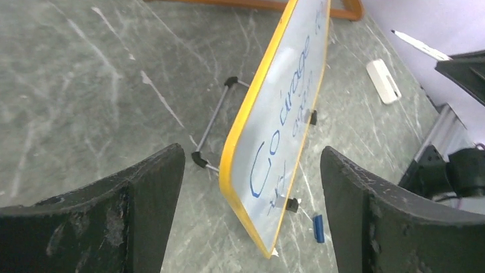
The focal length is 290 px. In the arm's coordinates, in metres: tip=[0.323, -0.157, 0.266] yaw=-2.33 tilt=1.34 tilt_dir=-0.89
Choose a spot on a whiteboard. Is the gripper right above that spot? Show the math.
Whiteboard: at (264, 142)
Going straight down, the gripper lands at: (238, 156)
Gap right in the image ≈ 0.040 m
Gap up in the image ≈ 0.027 m
Image right, in the arm's axes = (cos(yaw), sin(yaw)) = (cos(-2.33), sin(-2.33)) = (-0.688, -0.725)
Image up, in the arm's axes = (-sin(yaw), cos(yaw)) = (0.725, -0.688)
Move = gap right * image right + gap up * image up = 0.040 * (-0.688, -0.725) + 0.027 * (0.725, -0.688) = (-0.008, -0.048) m
Goal = tip + move = (0.323, -0.157) + (-0.008, -0.048) = (0.315, -0.205) m
Length of the move = sqrt((-0.008)^2 + (-0.048)^2) = 0.049 m
Lined up (within 0.02 m)? 0.049 >= 0.02, so no
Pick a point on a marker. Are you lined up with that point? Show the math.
Marker: at (420, 46)
Going straight down, the gripper lands at: (238, 156)
Gap right in the image ≈ 0.257 m
Gap up in the image ≈ 0.188 m
Image right, in the arm's axes = (cos(yaw), sin(yaw)) = (cos(-2.33), sin(-2.33)) = (-0.688, -0.725)
Image up, in the arm's axes = (-sin(yaw), cos(yaw)) = (0.725, -0.688)
Move = gap right * image right + gap up * image up = 0.257 * (-0.688, -0.725) + 0.188 * (0.725, -0.688) = (-0.041, -0.316) m
Goal = tip + move = (0.323, -0.157) + (-0.041, -0.316) = (0.282, -0.473) m
Length of the move = sqrt((-0.041)^2 + (-0.316)^2) = 0.319 m
Lined up (within 0.02 m)? 0.319 >= 0.02, so no
